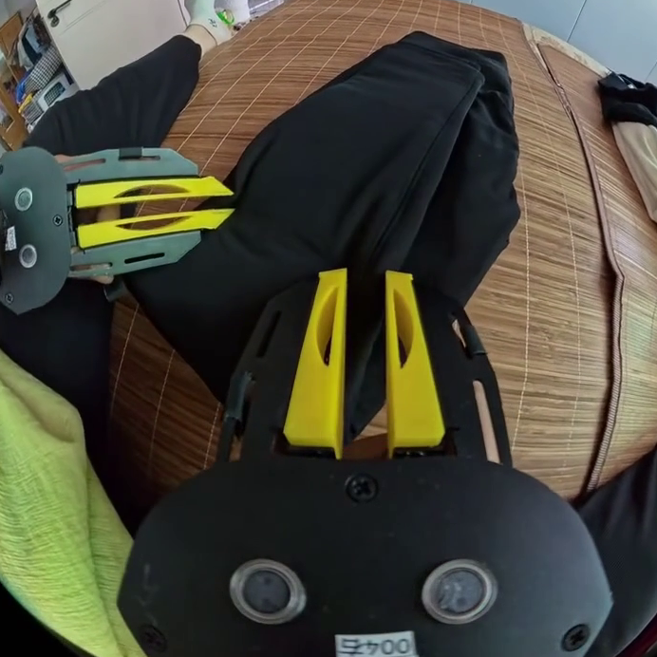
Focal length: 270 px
Determine the distance from point (483, 192) to point (507, 402). (Unit: centimetres)
18.0

Of point (529, 441) and point (505, 496), which lies nearer to the camera?
point (505, 496)

How far is point (595, 176) from me, looking through this camera in centimetres?
20.5

Estimate the real-world distance between point (587, 217) and point (539, 272). (Unit: centimetres)
12.9

I'm wondering how far point (529, 441) is from point (505, 496). (Unit: centimetres)
19.9

Are the camera and point (507, 402) separated by more than 40 cm? (yes/no)
No

How far away from the viewer does point (587, 217) sit in centimetres?
20.0

In this picture, how far from the camera is point (483, 192) in centimetres?
17.6

